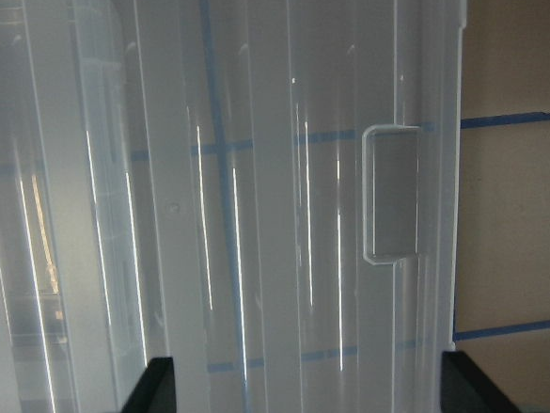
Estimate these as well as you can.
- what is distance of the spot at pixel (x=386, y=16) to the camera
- 0.431 m
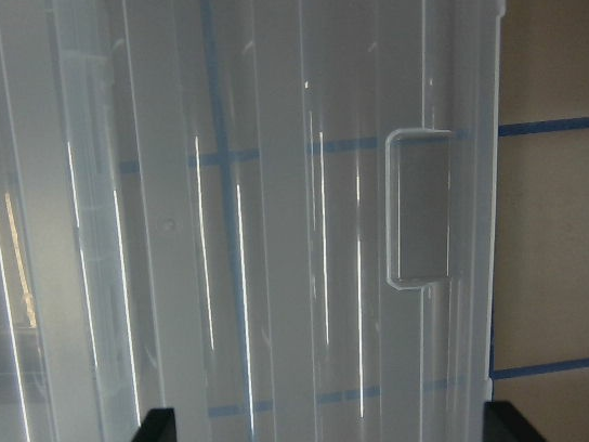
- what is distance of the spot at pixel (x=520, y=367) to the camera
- 0.505 m
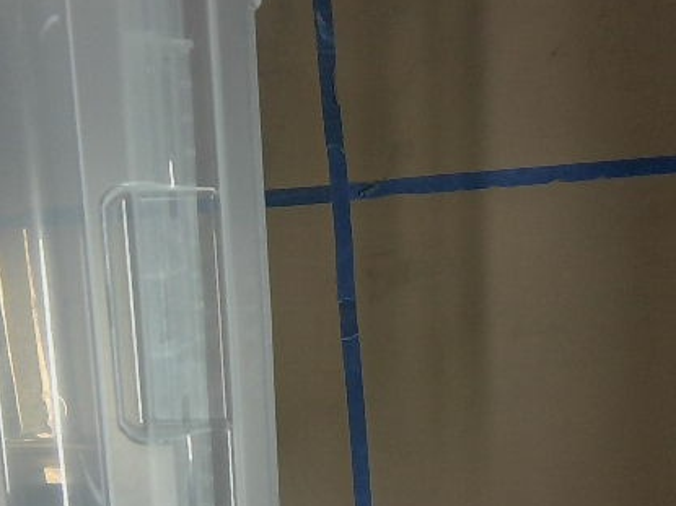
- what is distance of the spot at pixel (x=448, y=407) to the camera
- 0.446 m
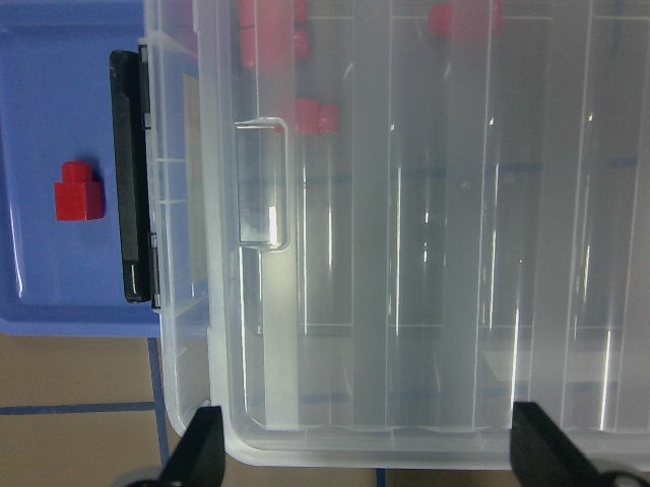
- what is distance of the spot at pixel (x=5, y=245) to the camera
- 0.487 m
